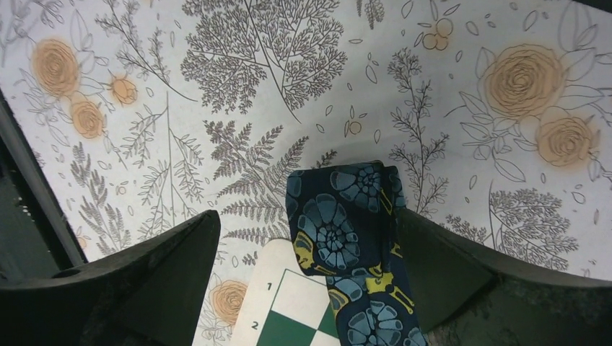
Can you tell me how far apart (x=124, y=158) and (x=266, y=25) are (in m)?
0.140

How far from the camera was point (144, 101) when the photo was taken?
213 millimetres

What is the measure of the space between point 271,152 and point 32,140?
0.636 feet

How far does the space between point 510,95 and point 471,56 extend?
0.100ft

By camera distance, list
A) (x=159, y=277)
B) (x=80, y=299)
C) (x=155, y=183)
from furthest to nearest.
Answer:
(x=155, y=183), (x=159, y=277), (x=80, y=299)

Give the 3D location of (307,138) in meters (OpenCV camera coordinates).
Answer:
(-0.001, -0.024, 0.197)

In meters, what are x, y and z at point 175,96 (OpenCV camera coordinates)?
(-0.090, -0.053, 0.208)

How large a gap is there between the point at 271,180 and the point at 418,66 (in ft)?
0.372

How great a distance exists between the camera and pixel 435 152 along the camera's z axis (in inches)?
7.25

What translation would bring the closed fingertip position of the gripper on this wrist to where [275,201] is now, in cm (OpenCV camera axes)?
(-2.2, -0.1, 6.2)

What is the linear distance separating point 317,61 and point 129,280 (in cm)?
15.2

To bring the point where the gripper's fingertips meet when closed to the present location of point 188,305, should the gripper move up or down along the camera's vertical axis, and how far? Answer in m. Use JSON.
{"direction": "down", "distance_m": 0.028}

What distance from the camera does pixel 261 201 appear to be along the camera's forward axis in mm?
213

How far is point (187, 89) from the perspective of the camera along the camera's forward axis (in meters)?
0.205

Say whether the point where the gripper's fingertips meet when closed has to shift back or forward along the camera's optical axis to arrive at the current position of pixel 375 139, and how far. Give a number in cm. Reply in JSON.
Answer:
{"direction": "forward", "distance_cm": 4.0}

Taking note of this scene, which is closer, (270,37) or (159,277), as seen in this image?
(159,277)

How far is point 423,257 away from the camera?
0.377 ft

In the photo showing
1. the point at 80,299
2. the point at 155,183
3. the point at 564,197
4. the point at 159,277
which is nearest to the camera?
the point at 80,299

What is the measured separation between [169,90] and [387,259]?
0.174 m

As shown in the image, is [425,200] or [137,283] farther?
[425,200]

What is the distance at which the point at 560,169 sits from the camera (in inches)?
6.82

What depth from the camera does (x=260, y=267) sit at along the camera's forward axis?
22.4 cm

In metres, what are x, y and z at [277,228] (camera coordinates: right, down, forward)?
(-0.022, 0.036, 0.216)

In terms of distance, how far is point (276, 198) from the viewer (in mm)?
211

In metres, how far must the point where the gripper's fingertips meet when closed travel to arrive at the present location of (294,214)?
0.011

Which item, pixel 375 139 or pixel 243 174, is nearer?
pixel 375 139

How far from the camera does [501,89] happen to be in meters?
0.170
